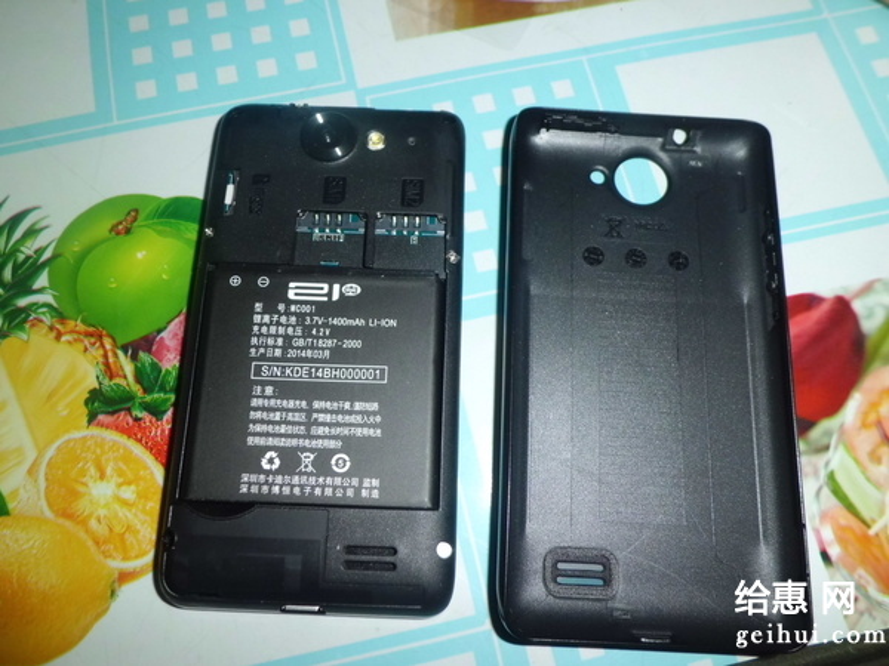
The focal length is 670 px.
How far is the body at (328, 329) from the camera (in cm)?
14.8
